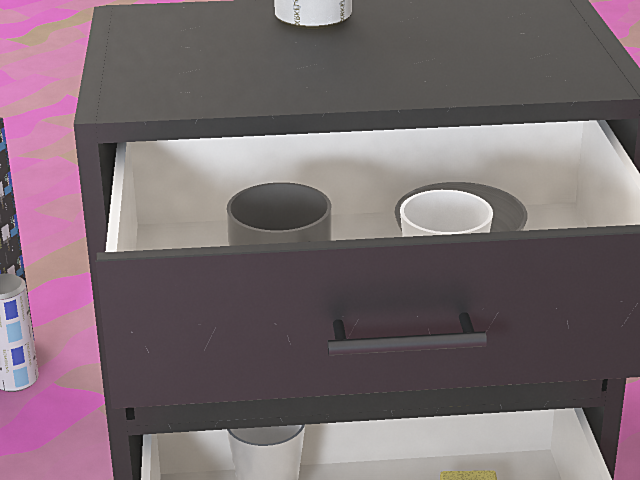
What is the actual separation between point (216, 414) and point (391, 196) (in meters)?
0.258

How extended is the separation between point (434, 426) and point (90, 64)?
0.518 meters

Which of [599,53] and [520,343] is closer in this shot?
[520,343]

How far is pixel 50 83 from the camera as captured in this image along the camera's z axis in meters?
2.339

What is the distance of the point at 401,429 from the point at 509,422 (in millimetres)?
114

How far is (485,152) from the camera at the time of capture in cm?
123.1

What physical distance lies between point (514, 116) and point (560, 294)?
0.194 meters

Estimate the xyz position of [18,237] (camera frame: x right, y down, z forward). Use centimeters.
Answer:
(-35.4, -0.3, 156.8)

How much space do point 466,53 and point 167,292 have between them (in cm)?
40.5

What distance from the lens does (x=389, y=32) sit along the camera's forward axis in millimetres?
1250

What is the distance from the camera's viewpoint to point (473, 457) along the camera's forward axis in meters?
1.409

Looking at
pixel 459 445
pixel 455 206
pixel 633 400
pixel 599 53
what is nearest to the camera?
pixel 455 206

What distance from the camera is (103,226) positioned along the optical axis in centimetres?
112.8

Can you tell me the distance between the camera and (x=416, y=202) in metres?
1.069

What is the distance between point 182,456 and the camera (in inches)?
54.41

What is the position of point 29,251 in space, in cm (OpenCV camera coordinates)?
(-39.9, 1.6, 183.4)

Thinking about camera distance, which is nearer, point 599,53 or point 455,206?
point 455,206

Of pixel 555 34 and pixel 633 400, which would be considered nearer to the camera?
pixel 555 34

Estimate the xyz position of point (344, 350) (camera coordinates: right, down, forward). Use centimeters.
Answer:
(1.7, 7.8, 94.5)

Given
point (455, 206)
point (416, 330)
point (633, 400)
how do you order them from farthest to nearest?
point (633, 400) > point (455, 206) > point (416, 330)

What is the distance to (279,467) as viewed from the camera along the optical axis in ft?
4.253

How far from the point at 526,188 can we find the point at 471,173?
2.22 inches

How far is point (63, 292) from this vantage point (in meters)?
1.741
